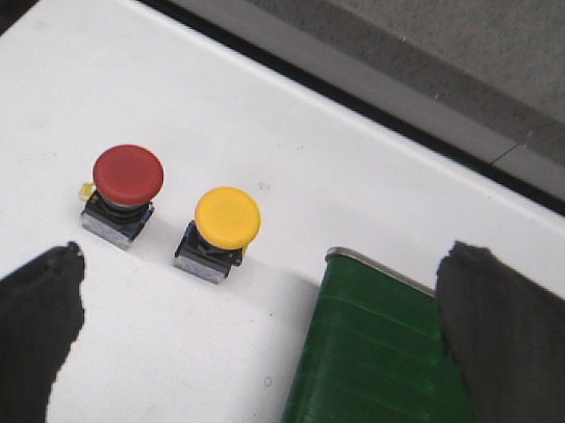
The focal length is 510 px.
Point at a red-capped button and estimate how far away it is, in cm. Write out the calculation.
Location: (127, 173)
Edge pixels: (93, 175), (162, 175)
Size in the image = 162 − 93 = 69 px
Physical size ≈ 3.7 cm
Distance from the camera = focal length × physical size / size in the image = 510 × 3.7 / 69 = 27.3 cm
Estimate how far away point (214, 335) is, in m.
0.32
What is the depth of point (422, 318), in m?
0.30
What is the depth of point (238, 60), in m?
0.45
